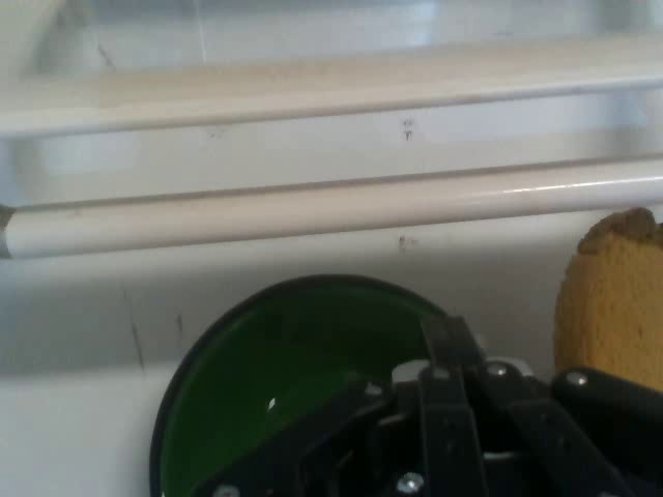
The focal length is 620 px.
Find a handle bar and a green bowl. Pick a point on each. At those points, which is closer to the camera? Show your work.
Handle bar: at (311, 207), depth ≈ 22.6 cm
Green bowl: at (281, 362), depth ≈ 32.1 cm
Comparison: 22.6 < 32.1
Answer: handle bar
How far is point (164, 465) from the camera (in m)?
0.286
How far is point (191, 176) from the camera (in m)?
0.363
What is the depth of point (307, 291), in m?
0.308
